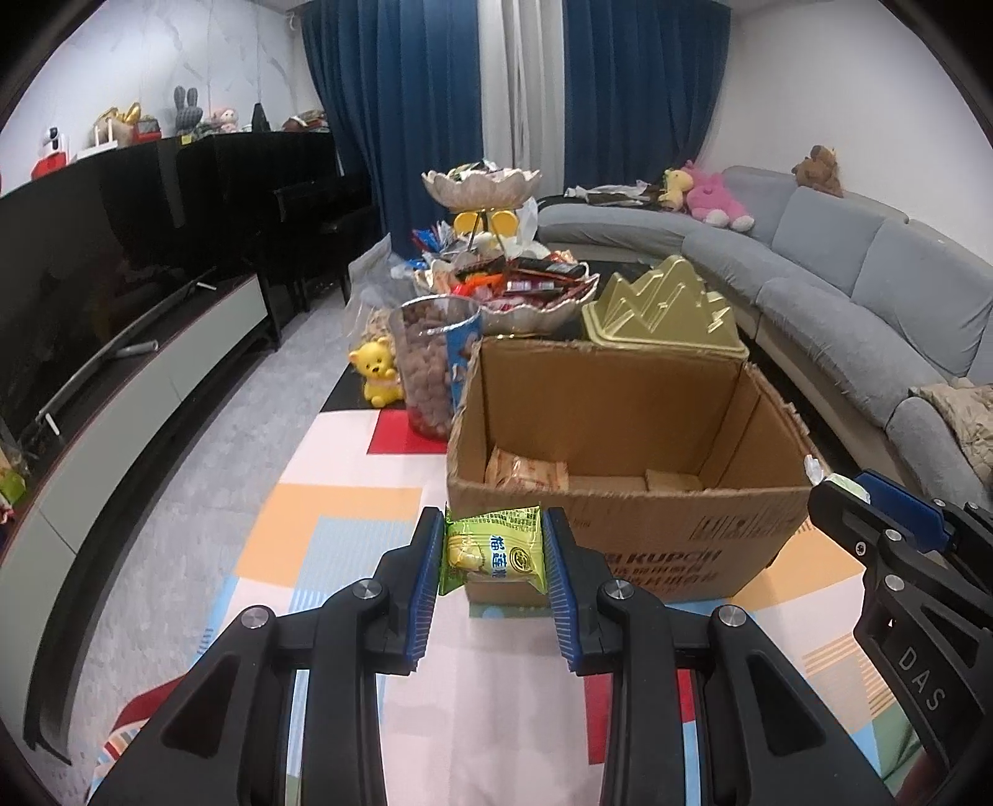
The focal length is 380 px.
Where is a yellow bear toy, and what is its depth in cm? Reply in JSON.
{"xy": [373, 362], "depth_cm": 46.4}
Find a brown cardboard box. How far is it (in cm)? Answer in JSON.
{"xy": [684, 451], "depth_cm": 34.2}
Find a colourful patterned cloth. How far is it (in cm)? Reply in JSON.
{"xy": [491, 720], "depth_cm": 20.6}
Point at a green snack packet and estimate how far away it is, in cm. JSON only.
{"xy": [498, 547], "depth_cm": 10.8}
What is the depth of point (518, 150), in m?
2.05
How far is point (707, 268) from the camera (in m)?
1.40
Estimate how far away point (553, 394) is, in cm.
31.5
